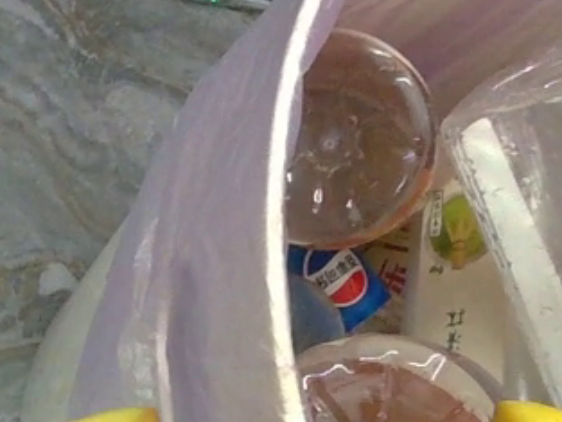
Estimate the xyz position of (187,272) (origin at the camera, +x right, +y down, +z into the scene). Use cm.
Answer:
(-1.6, 1.0, 12.3)

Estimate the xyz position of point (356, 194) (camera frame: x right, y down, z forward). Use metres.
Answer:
(0.020, -0.004, 0.181)

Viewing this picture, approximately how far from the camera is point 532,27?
24.5 cm

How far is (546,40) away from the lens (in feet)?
0.808

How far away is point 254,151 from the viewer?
114 millimetres

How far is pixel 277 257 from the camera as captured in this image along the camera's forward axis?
4.08 inches

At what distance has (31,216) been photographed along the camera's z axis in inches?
15.30

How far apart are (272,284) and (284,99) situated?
30 millimetres

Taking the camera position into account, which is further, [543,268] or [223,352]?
[543,268]

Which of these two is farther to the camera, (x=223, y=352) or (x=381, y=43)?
(x=381, y=43)

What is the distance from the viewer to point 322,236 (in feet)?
0.606

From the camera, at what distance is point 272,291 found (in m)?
0.102

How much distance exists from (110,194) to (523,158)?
0.288 metres

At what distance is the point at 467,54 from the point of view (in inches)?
10.26

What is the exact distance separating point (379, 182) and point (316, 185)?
1.7 cm

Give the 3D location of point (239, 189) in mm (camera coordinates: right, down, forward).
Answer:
(-7, -4, 115)

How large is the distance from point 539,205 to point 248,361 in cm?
10.4

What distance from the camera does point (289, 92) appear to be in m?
0.113

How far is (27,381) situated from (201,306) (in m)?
0.274
